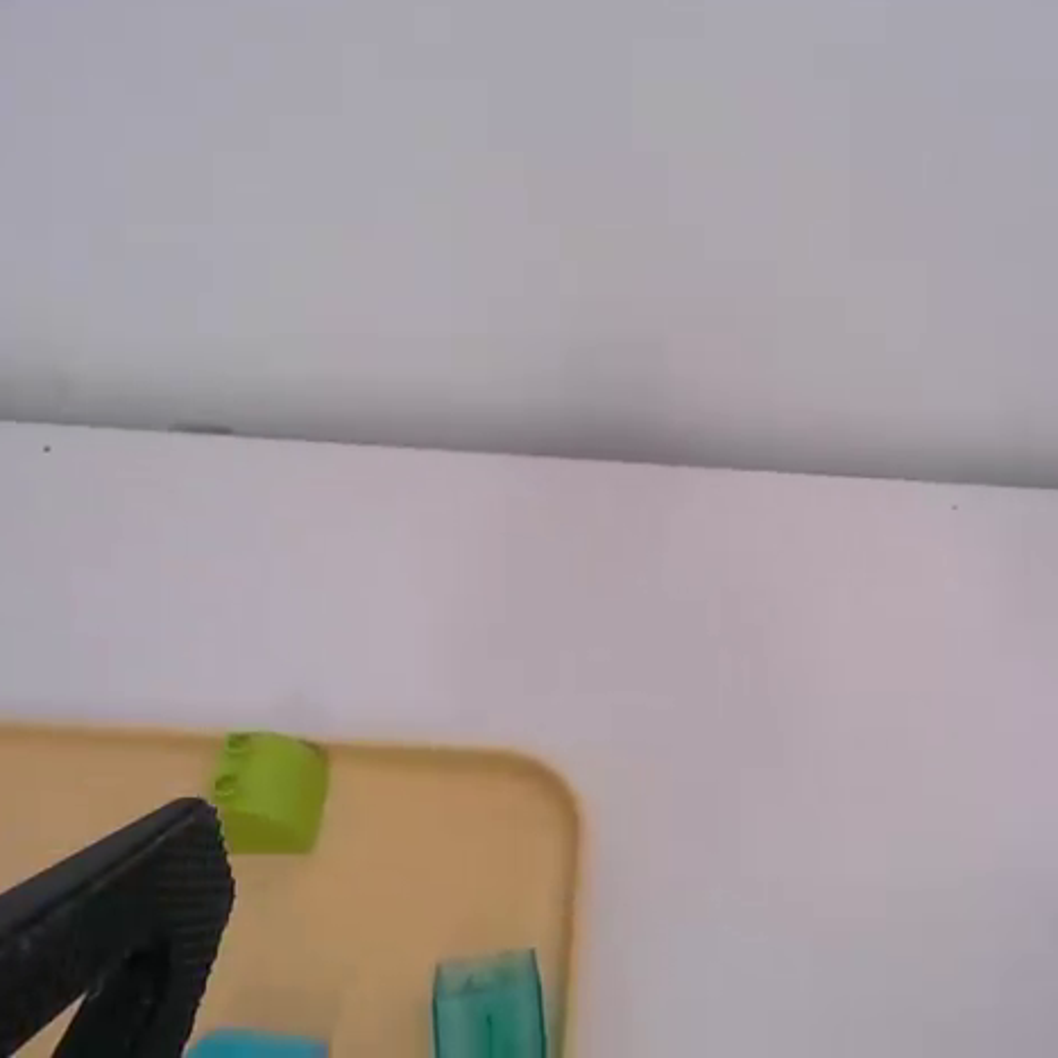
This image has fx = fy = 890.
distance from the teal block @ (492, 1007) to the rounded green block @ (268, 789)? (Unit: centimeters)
It's about 11 cm.
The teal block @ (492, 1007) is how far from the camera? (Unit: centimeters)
Estimated at 28 cm.
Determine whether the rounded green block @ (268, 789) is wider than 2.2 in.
No.
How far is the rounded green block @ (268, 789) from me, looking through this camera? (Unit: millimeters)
Roughly 309 mm from the viewpoint.
